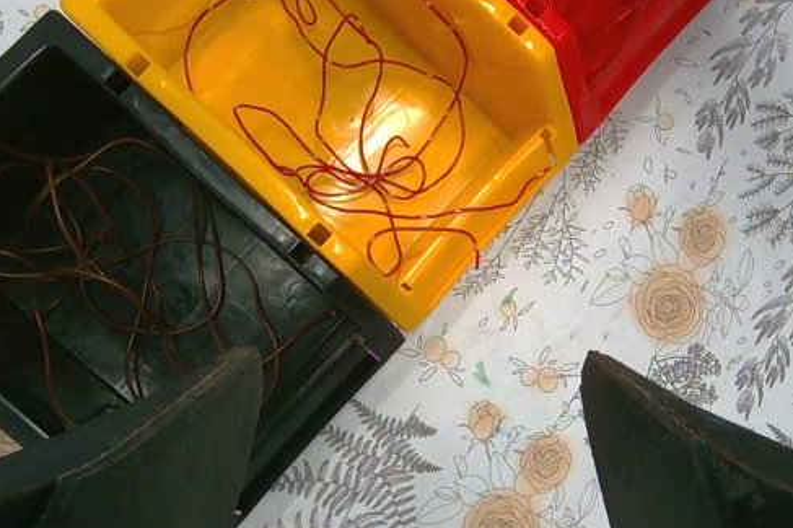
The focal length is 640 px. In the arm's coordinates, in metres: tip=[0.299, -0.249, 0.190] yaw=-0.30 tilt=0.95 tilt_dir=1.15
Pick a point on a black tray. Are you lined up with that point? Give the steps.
Black tray: at (54, 95)
Where the gripper would land, going straight down: (377, 348)
Error right in the picture ≈ -0.124 m
Error up in the picture ≈ 0.096 m
Picture right, in the arm's axes = (cos(yaw), sin(yaw)) = (cos(-0.30), sin(-0.30)) = (0.955, -0.296)
Picture up, in the arm's axes = (-sin(yaw), cos(yaw)) = (0.296, 0.955)
Move = error right × picture right + error up × picture up = -0.124 × (0.955, -0.296) + 0.096 × (0.296, 0.955) = (-0.090, 0.128) m
Target = tip + move = (0.299, -0.249) + (-0.090, 0.128) = (0.209, -0.121) m
Length of the move = √((-0.090)² + 0.128²) = 0.156 m
Lined up (within 0.02 m)? 0.156 ≥ 0.02, so no
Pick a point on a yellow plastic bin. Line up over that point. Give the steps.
Yellow plastic bin: at (235, 39)
Where the gripper would land, going straight down: (377, 348)
Error right in the picture ≈ -0.066 m
Error up in the picture ≈ 0.146 m
Picture right, in the arm's axes = (cos(yaw), sin(yaw)) = (cos(-0.30), sin(-0.30)) = (0.955, -0.296)
Picture up, in the arm's axes = (-sin(yaw), cos(yaw)) = (0.296, 0.955)
Move = error right × picture right + error up × picture up = -0.066 × (0.955, -0.296) + 0.146 × (0.296, 0.955) = (-0.020, 0.159) m
Target = tip + move = (0.299, -0.249) + (-0.020, 0.159) = (0.279, -0.090) m
Length of the move = √((-0.020)² + 0.159²) = 0.160 m
Already lined up (within 0.02 m)? 0.160 ≥ 0.02, so no
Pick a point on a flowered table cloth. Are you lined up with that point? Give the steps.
Flowered table cloth: at (723, 242)
Where the gripper would land, going straight down: (377, 348)
Error right in the picture ≈ 0.190 m
Error up in the picture ≈ 0.056 m
Picture right, in the arm's axes = (cos(yaw), sin(yaw)) = (cos(-0.30), sin(-0.30)) = (0.955, -0.296)
Picture up, in the arm's axes = (-sin(yaw), cos(yaw)) = (0.296, 0.955)
Move = error right × picture right + error up × picture up = 0.190 × (0.955, -0.296) + 0.056 × (0.296, 0.955) = (0.198, -0.003) m
Target = tip + move = (0.299, -0.249) + (0.198, -0.003) = (0.497, -0.252) m
Length of the move = √(0.198² + (-0.003)²) = 0.198 m
Lined up (within 0.02 m)? 0.198 ≥ 0.02, so no
